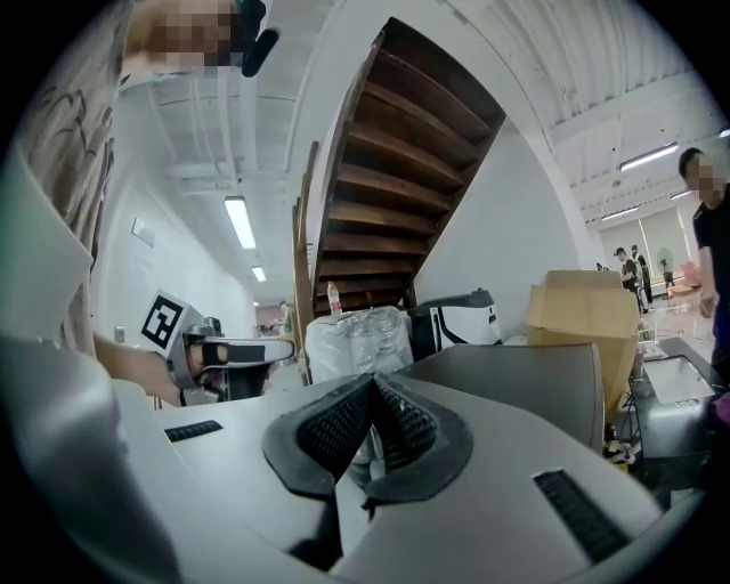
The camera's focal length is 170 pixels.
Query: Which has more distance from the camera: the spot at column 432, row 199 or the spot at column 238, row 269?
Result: The spot at column 238, row 269.
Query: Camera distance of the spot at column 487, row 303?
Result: Roughly 3.7 feet.
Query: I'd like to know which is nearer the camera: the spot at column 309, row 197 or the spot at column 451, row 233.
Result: The spot at column 309, row 197.
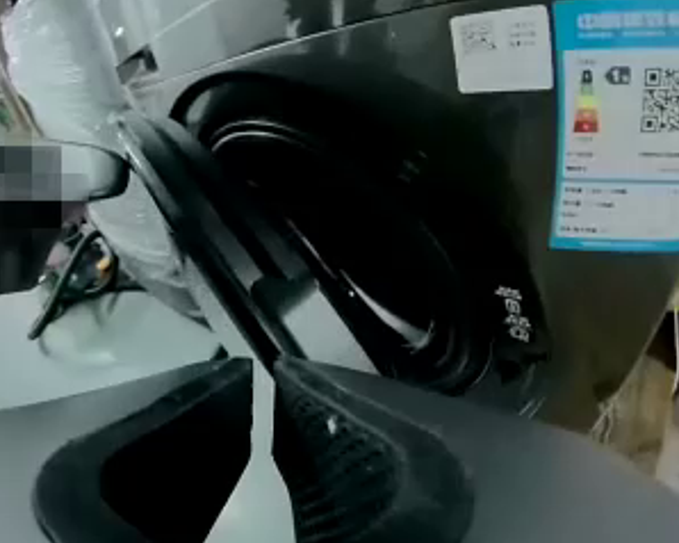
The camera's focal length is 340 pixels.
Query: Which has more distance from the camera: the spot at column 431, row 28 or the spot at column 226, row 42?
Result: The spot at column 226, row 42.
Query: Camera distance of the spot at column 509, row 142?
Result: Roughly 0.5 feet.
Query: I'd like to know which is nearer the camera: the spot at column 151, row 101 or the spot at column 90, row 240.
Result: The spot at column 151, row 101.
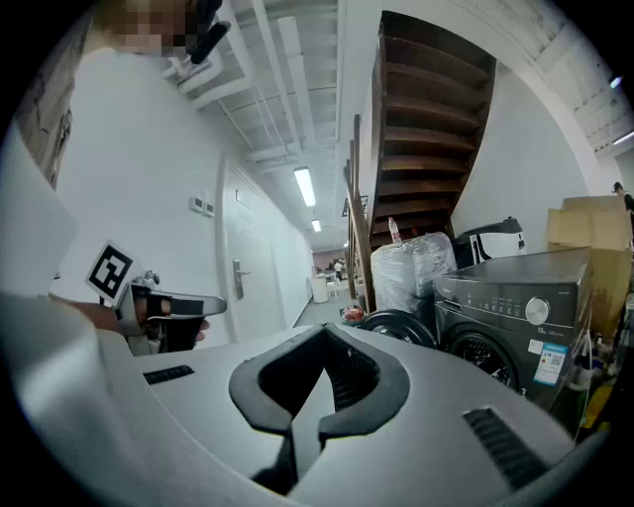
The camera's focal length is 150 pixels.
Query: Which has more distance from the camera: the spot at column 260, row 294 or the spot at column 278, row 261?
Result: The spot at column 278, row 261.
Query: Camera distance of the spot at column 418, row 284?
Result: Roughly 2.9 feet.
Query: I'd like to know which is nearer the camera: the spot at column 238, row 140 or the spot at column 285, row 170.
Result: The spot at column 238, row 140.
